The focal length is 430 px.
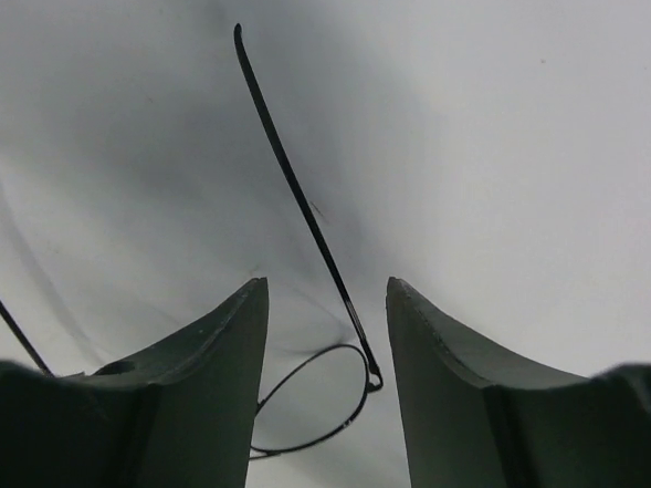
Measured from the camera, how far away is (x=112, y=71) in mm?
157

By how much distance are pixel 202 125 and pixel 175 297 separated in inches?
3.30

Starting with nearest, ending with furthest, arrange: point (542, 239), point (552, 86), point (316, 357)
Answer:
point (552, 86), point (542, 239), point (316, 357)

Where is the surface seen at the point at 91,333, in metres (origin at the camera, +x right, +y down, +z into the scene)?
(-0.120, 0.046, 0.221)

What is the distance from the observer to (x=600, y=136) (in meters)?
0.147

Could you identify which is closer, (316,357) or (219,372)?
(219,372)

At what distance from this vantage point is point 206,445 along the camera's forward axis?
3.06 inches

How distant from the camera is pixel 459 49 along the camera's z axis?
0.458ft

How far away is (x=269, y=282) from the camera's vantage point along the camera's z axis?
0.192m

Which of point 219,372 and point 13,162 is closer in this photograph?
point 219,372

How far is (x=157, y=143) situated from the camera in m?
0.168

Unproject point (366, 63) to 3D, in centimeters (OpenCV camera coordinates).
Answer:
(1.4, -6.1, 14.5)

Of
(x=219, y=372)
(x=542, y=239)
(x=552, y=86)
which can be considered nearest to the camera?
(x=219, y=372)

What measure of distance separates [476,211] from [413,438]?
3.67 inches

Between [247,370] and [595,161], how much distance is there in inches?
5.42

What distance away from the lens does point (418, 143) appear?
0.156m

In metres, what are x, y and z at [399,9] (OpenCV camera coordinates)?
(0.024, -0.075, 0.136)

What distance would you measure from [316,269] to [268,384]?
0.076 metres

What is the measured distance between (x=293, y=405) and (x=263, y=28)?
17.9cm

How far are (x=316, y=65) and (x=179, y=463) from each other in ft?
0.414

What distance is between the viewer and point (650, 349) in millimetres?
187

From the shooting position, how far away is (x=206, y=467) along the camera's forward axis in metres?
0.078

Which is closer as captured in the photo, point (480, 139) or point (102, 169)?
point (480, 139)
